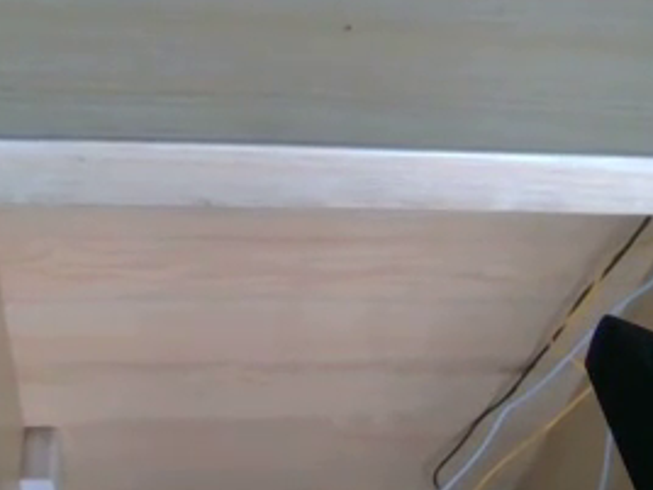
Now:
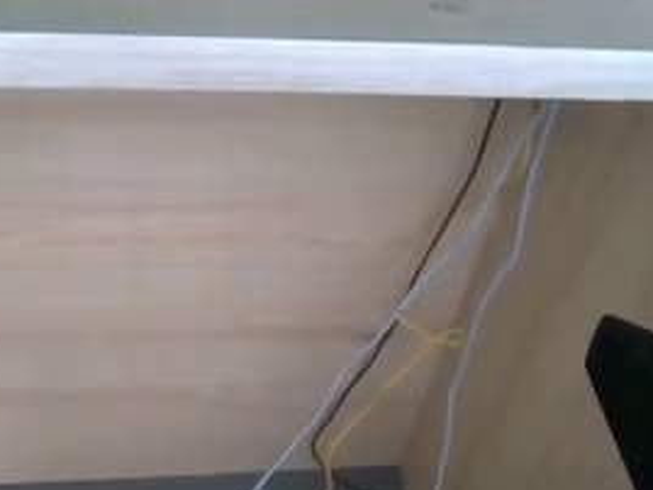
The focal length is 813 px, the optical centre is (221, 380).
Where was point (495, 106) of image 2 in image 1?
out of view
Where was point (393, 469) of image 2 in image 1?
out of view
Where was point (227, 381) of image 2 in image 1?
[360, 411]
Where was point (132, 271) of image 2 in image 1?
[287, 303]
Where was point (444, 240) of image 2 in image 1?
[612, 274]
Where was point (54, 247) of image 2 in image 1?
[214, 278]
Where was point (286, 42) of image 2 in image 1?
out of view
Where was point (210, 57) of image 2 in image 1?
out of view
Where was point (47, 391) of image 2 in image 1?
[177, 421]
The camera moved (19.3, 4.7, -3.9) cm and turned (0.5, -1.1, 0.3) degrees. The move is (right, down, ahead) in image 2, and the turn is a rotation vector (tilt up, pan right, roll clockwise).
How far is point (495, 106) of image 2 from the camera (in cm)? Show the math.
Match in image 1: out of view, so can't triangulate
Depth by eye: about 81.8 cm
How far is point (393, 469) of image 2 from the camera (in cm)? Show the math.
Match in image 1: out of view, so can't triangulate
Depth by eye: about 125.7 cm
